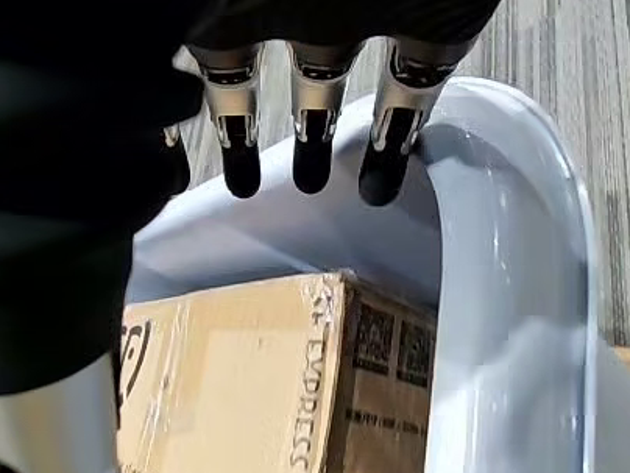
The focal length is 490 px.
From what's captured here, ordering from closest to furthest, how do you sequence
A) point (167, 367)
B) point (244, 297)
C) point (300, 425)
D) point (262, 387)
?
1. point (300, 425)
2. point (262, 387)
3. point (244, 297)
4. point (167, 367)

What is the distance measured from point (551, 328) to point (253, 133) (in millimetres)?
98

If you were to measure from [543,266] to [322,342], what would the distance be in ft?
0.345

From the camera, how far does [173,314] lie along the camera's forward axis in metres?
0.286

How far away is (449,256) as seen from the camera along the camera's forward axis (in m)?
0.103

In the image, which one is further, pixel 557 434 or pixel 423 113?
pixel 423 113

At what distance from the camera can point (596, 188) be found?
56.6 centimetres

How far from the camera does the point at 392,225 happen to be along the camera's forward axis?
0.173 meters

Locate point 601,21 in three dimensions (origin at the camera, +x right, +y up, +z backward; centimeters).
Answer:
(34.2, 25.7, -62.9)

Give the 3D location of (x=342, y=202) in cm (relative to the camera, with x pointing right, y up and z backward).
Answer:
(0.9, 1.2, -17.1)

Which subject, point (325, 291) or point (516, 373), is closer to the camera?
point (516, 373)

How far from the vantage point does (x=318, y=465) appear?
0.167m

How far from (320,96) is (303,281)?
96 mm

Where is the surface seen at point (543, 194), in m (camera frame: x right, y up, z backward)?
(0.044, 0.008, -0.100)

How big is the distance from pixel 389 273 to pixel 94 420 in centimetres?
15.5

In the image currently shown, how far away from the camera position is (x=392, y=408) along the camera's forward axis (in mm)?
198

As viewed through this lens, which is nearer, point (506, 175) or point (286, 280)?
point (506, 175)

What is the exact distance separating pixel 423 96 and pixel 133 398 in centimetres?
26.4

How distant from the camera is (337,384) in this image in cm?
18.0

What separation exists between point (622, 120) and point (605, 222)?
117mm

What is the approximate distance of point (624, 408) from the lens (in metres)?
0.219

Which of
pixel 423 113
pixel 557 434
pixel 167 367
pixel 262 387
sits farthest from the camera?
pixel 167 367

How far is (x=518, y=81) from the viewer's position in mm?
687
